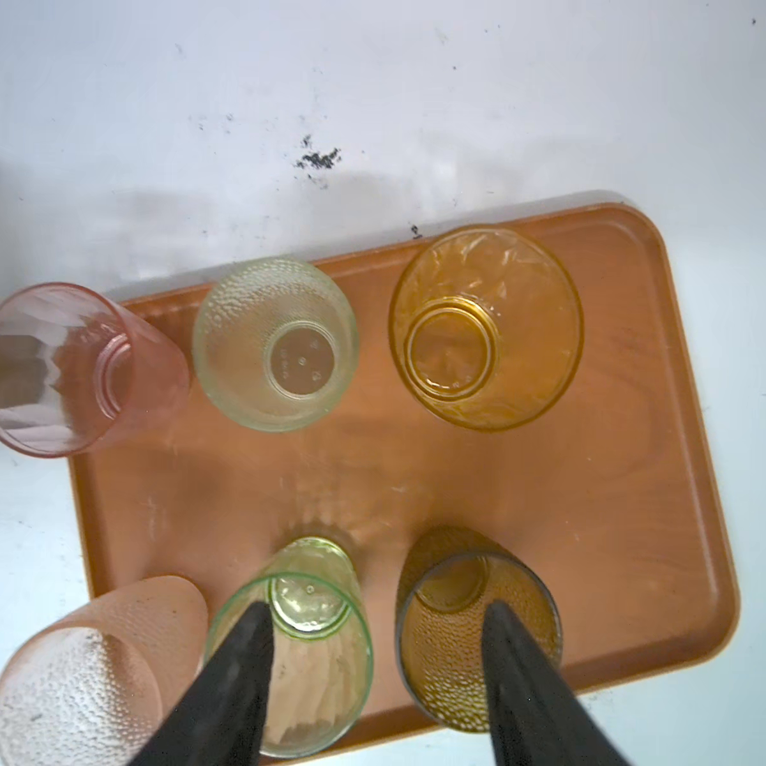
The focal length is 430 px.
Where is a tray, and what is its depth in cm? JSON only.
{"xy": [588, 488], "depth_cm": 27.1}
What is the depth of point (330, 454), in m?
0.268
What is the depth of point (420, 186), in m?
0.282
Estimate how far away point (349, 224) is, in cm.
27.9
